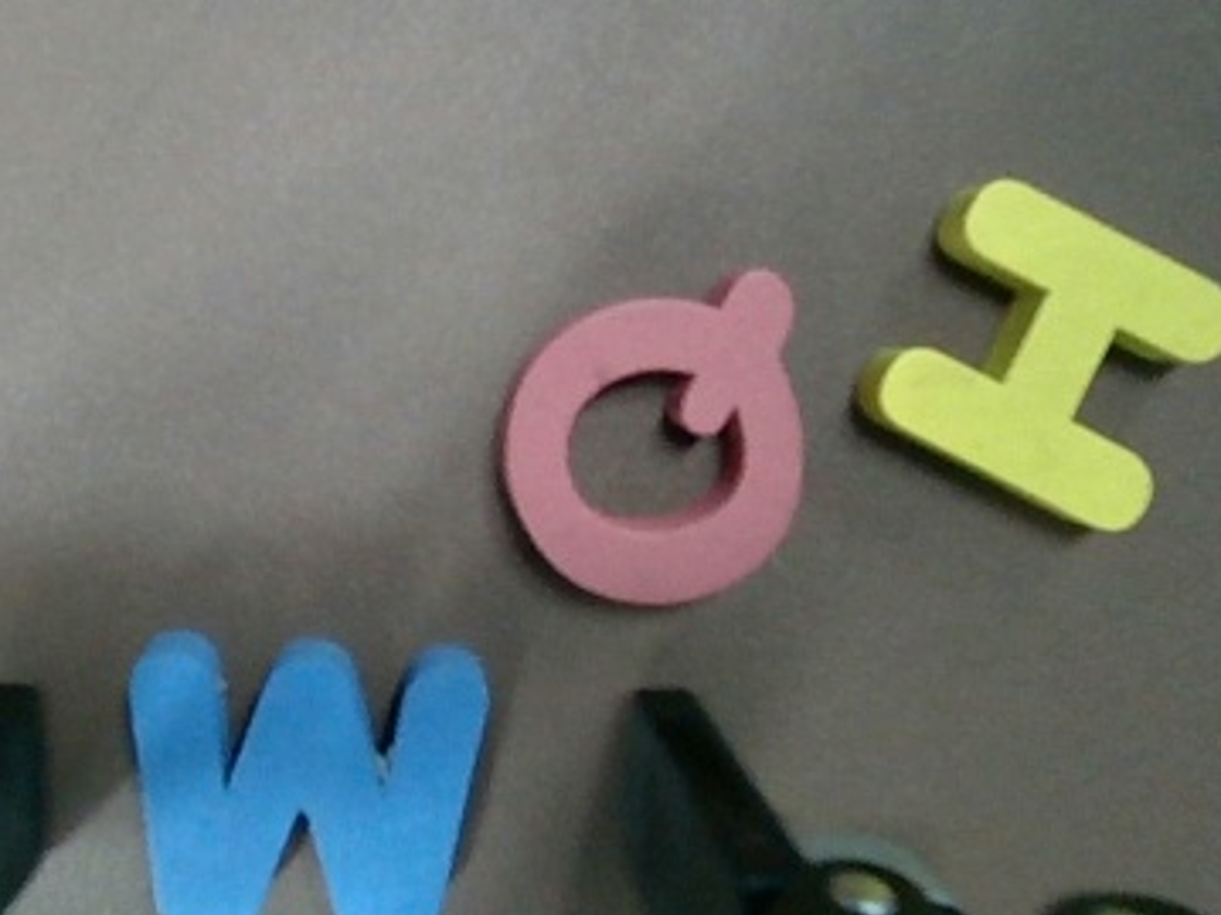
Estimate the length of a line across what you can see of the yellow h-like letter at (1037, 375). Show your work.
Actual size ≈ 3.0 cm
Opposite edges: (986, 478), (1111, 229)
Apparent size = √((1111 − 986)² + (478 − 229)²) = 279 px
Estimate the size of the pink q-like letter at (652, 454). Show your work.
Actual size ≈ 3.3 cm
Opposite edges: (640, 300), (665, 605)
Apparent size = √((665 − 640)² + (605 − 300)²) = 306 px
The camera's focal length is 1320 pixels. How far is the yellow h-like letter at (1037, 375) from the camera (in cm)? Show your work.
Depth = focal length × actual size ÷ apparent size = 1320 × 3.0 ÷ 279 = 14.2 cm
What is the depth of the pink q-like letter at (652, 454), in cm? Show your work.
Depth = focal length × actual size ÷ apparent size = 1320 × 3.3 ÷ 306 = 14.2 cm
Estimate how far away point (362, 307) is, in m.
0.147
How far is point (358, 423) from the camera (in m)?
0.147
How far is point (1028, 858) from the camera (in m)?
0.147
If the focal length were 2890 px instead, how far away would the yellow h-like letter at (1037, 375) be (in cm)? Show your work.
Depth = focal length × actual size ÷ apparent size = 2890 × 3.0 ÷ 279 = 31.1 cm
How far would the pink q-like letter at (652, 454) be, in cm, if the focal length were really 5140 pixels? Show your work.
Depth = focal length × actual size ÷ apparent size = 5140 × 3.3 ÷ 306 = 55.4 cm
